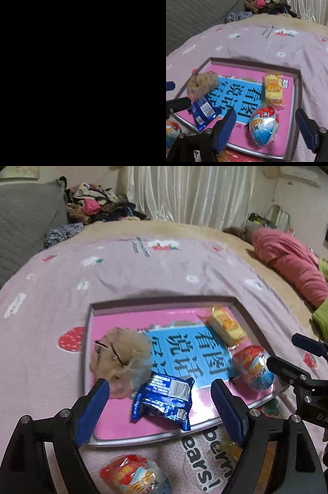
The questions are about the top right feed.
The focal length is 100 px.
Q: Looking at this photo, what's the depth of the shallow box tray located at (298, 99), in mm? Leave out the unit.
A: 205
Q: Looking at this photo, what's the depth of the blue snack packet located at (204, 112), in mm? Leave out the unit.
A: 199
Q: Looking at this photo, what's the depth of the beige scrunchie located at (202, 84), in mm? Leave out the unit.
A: 245
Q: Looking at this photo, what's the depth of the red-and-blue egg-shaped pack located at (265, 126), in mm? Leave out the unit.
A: 140
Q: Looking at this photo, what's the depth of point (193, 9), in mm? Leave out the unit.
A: 643
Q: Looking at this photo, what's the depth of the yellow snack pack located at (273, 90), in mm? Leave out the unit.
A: 218
